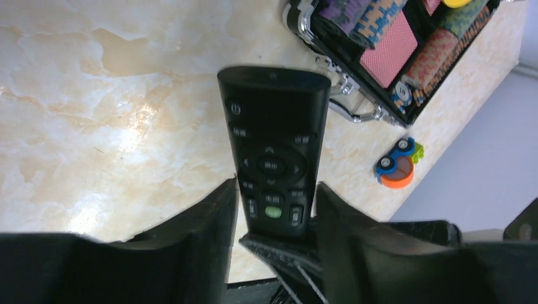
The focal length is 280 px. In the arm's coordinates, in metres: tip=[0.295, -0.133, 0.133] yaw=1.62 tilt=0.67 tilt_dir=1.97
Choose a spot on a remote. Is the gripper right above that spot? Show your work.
Remote: at (274, 126)
Where the gripper would land: (186, 104)
Error right in the image ~ -0.006 m (as if seen from straight overhead; perspective puts the point's pixel right of the landing spot)
Error up in the image ~ 0.046 m (as if seen from straight overhead; perspective puts the point's pixel below the landing spot)
Image right, in the arm's axes = (cos(yaw), sin(yaw)) = (cos(1.62), sin(1.62)) = (-0.049, 0.999)
Image up, in the arm's axes = (-sin(yaw), cos(yaw)) = (-0.999, -0.049)
Move = error right * image right + error up * image up = -0.006 * (-0.049, 0.999) + 0.046 * (-0.999, -0.049) = (-0.046, -0.008) m
Target = tip + move = (0.295, -0.133) + (-0.046, -0.008) = (0.249, -0.141) m
Distance to move = sqrt((-0.046)**2 + (-0.008)**2) = 0.047 m
Lined up (within 0.02 m)? 0.047 >= 0.02, so no
